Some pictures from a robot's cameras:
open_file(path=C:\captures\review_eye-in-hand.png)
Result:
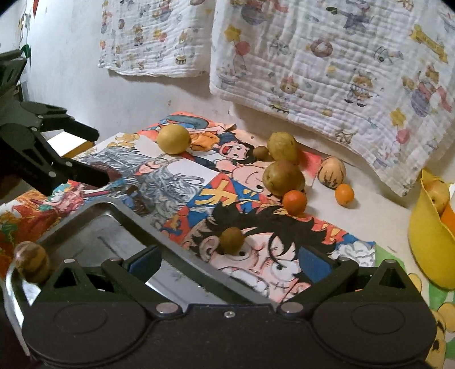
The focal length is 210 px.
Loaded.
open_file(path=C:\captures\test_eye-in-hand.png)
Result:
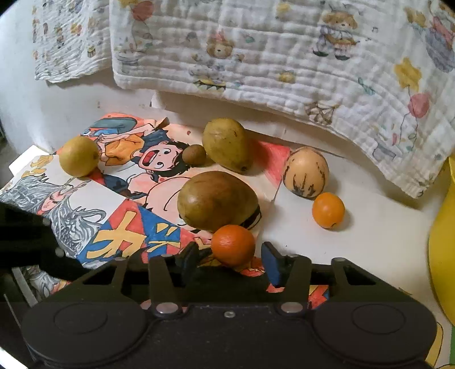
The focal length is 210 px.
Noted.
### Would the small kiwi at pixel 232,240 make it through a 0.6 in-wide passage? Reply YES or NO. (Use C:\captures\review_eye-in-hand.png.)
NO

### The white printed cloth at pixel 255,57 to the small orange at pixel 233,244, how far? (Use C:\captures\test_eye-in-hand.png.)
About 7.2 in.

